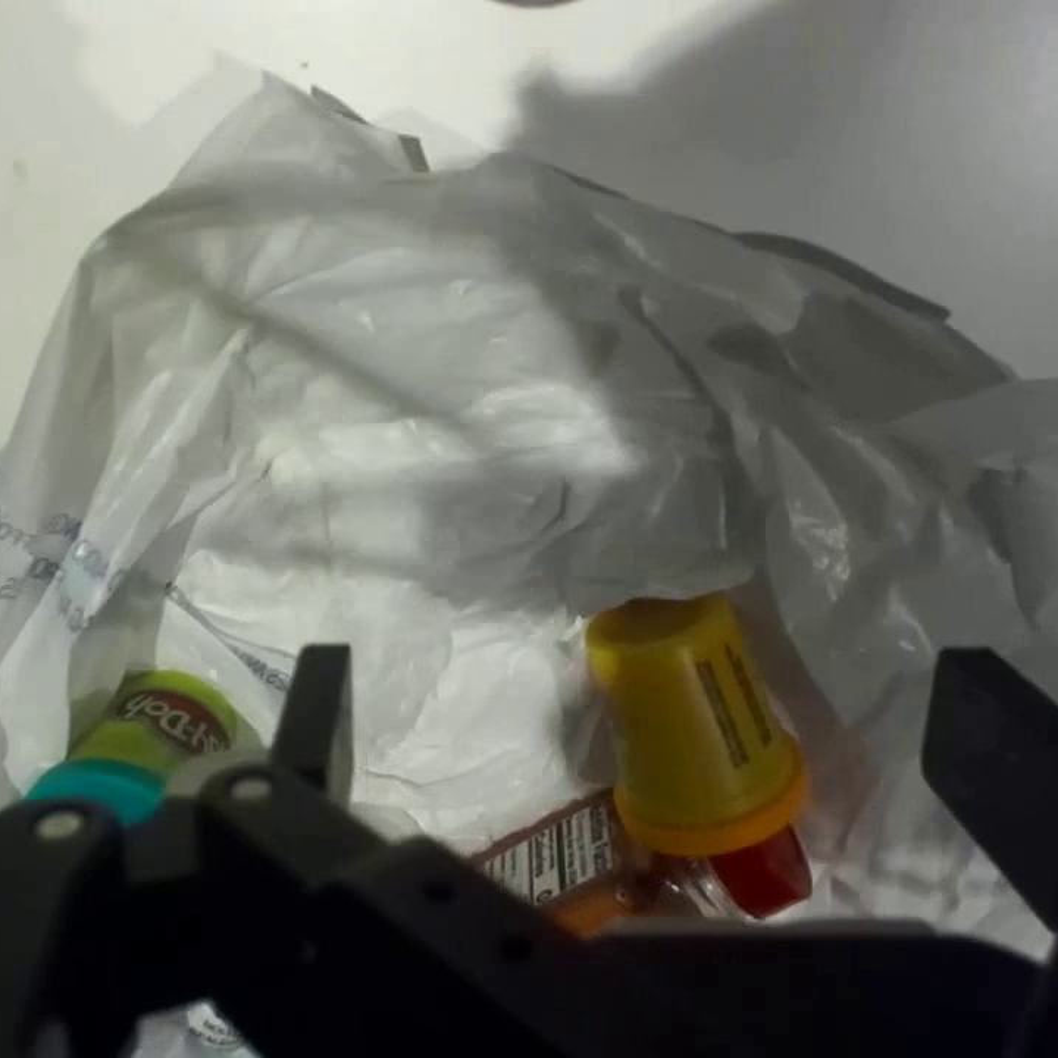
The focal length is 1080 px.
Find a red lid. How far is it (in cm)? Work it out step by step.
Location: (766, 879)
Endpoints: (727, 890), (806, 861)
Span in the image = √((806 - 727)² + (890 - 861)²) = 84 px
Actual span ≈ 2.3 cm
Depth = focal length · actual span / span in the image = 1080 · 2.3 / 84 = 29.6 cm
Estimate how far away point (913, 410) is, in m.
0.210
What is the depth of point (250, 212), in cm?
21.5
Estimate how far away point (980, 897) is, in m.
0.274
